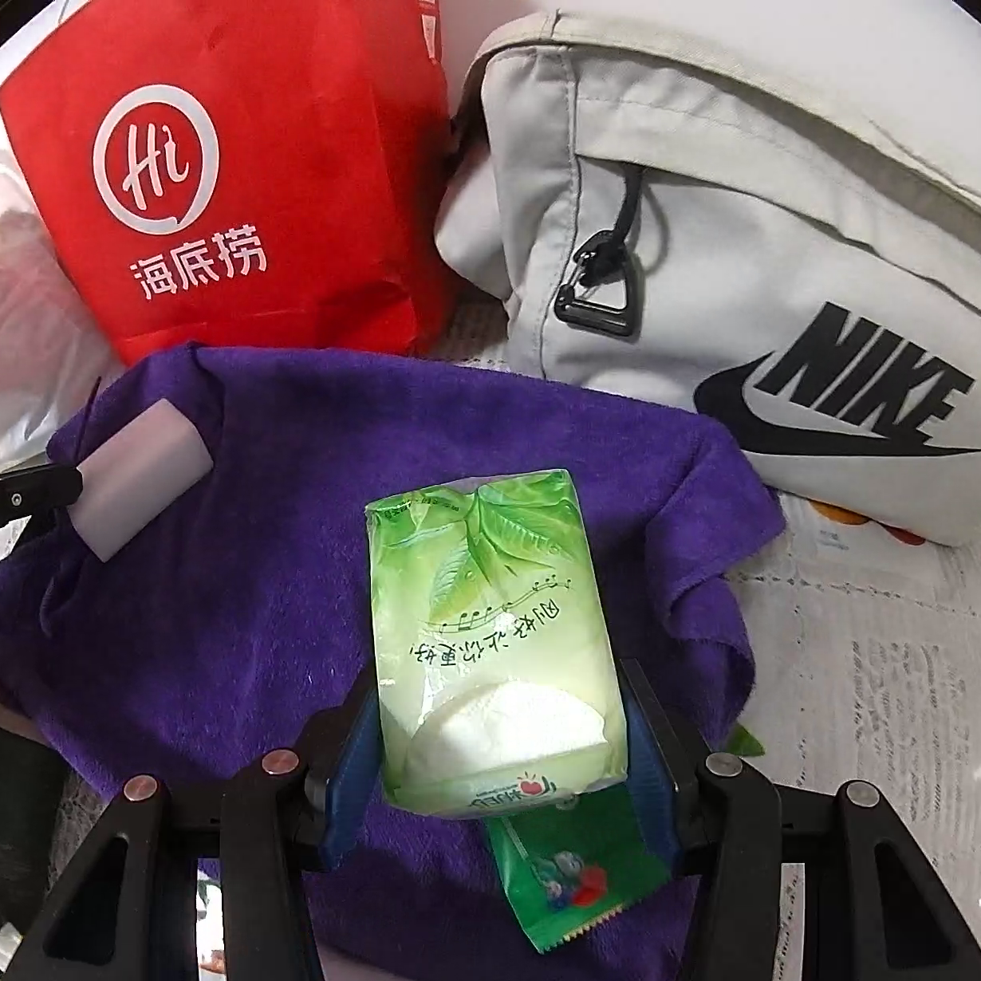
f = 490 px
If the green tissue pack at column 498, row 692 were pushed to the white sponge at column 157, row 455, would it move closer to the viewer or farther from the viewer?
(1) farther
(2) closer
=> 1
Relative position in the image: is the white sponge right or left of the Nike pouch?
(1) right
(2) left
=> 2
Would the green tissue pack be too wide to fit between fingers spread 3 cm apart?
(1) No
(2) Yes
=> 2
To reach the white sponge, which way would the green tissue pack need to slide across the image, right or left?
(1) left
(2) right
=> 1
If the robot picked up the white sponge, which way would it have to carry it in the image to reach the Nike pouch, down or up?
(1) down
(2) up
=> 2
